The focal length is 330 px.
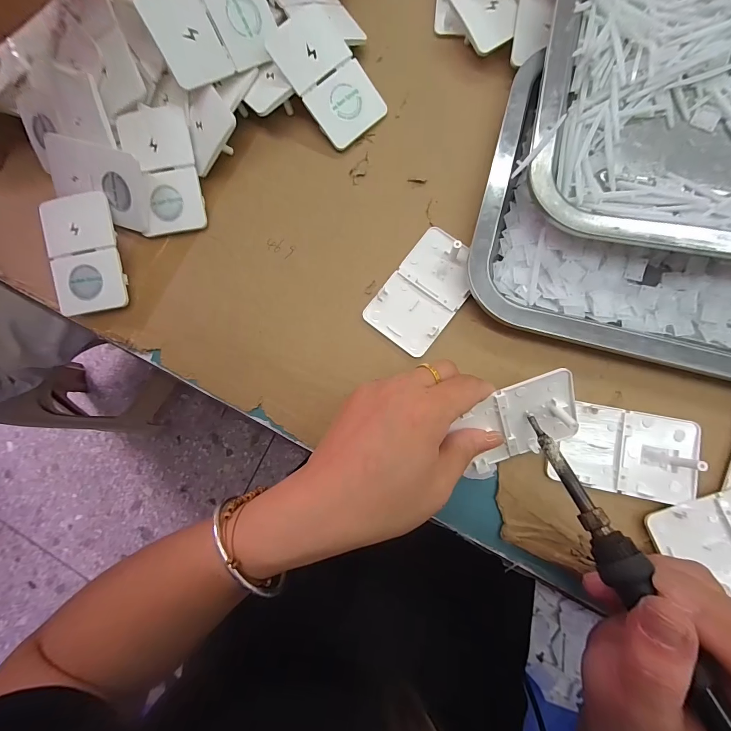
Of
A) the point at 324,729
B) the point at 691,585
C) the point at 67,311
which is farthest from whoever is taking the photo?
the point at 324,729

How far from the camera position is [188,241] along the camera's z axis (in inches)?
10.20

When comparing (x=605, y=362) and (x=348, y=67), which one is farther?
(x=348, y=67)

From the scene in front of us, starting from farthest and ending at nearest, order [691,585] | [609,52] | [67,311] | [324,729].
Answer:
[324,729]
[67,311]
[609,52]
[691,585]

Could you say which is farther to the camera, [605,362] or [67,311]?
[67,311]

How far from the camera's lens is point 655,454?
0.690 ft

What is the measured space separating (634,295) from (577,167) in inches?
3.59

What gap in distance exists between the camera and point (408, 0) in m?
0.275

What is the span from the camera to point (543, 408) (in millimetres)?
202

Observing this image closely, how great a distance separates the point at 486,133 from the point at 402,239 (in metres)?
0.103

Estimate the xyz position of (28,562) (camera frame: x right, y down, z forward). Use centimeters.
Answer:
(-107.3, 62.8, 105.7)

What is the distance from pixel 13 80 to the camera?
26.6 cm

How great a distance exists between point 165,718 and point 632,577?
420 millimetres

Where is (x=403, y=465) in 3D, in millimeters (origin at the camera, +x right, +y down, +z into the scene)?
(18, 47, 156)

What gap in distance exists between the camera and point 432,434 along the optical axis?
0.162 metres

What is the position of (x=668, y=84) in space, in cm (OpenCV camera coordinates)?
(19.7, -18.3, 21.7)

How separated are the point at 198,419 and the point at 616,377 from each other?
1096mm

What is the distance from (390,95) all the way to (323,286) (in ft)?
0.536

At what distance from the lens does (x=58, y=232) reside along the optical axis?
24.9 cm

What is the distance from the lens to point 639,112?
219 millimetres

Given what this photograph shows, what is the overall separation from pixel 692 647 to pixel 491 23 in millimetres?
380

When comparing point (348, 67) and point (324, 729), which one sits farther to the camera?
point (324, 729)

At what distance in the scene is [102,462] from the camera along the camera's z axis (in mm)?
1061
